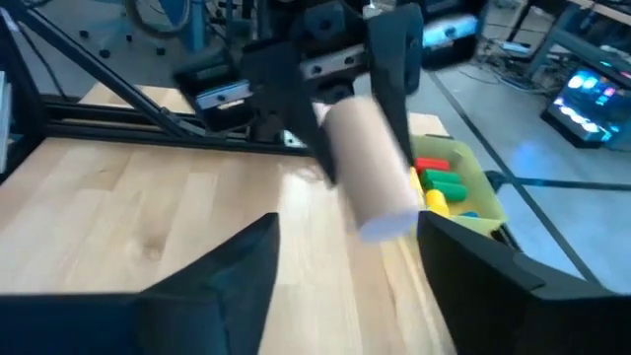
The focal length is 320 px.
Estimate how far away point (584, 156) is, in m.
2.39
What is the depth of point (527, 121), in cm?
266.5
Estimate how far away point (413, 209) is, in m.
0.12
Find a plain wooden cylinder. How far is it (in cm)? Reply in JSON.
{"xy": [371, 166], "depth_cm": 12.8}
